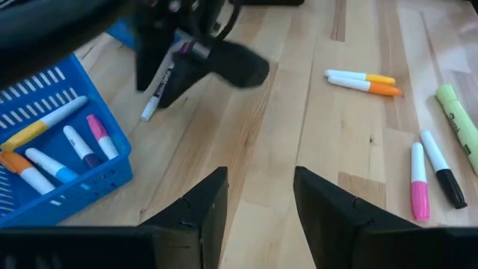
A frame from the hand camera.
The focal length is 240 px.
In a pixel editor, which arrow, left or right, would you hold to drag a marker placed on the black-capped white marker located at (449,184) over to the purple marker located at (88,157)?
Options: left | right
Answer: left
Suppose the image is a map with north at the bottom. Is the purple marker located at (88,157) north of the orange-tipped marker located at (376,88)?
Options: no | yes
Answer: yes
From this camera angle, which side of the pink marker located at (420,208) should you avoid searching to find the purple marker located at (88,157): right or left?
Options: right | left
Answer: right
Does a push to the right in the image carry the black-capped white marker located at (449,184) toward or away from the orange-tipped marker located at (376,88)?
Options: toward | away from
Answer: away from
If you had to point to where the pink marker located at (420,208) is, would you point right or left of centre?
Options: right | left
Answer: right
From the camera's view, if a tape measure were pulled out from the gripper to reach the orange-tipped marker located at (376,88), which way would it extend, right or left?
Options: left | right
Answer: right
